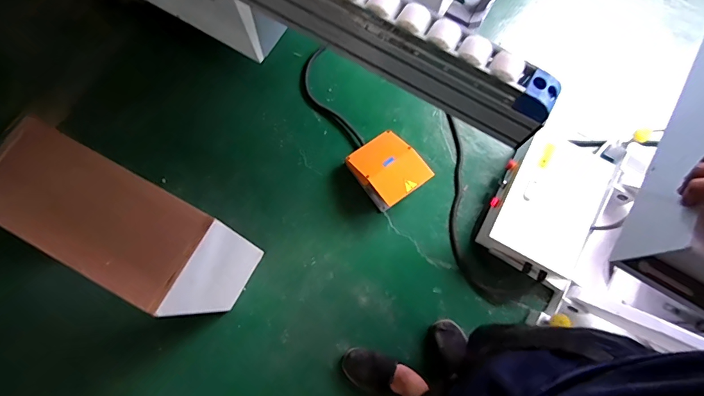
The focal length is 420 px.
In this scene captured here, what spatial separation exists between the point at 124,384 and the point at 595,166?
1456 millimetres

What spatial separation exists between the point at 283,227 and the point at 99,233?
0.554m

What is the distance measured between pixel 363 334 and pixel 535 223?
23.25 inches

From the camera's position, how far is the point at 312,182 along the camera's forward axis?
1.311 m

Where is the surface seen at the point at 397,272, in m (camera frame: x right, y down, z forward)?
(0.137, 0.224, 1.262)

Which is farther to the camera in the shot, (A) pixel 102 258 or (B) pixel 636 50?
(B) pixel 636 50

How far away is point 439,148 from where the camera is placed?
52.77 inches

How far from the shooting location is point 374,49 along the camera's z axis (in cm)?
52.4

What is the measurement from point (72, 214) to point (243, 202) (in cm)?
51.6

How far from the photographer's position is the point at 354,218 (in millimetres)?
1291

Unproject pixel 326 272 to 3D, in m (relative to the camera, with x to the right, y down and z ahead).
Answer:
(-0.076, 0.222, 1.251)

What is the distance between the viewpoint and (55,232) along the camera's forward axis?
2.464ft

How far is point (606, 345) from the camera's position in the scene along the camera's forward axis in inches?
18.92

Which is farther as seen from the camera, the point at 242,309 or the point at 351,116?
the point at 351,116

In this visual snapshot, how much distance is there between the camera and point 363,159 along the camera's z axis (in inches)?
48.73

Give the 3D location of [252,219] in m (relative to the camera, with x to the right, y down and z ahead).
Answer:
(-0.295, 0.064, 1.245)

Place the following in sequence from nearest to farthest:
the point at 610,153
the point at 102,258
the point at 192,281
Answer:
the point at 102,258
the point at 192,281
the point at 610,153

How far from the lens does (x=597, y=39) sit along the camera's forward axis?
1410mm

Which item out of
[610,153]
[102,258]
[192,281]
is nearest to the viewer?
[102,258]

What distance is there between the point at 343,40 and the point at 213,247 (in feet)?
2.646

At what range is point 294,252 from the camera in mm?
1251

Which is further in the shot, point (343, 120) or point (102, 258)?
point (343, 120)

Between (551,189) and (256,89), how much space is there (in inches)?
36.53
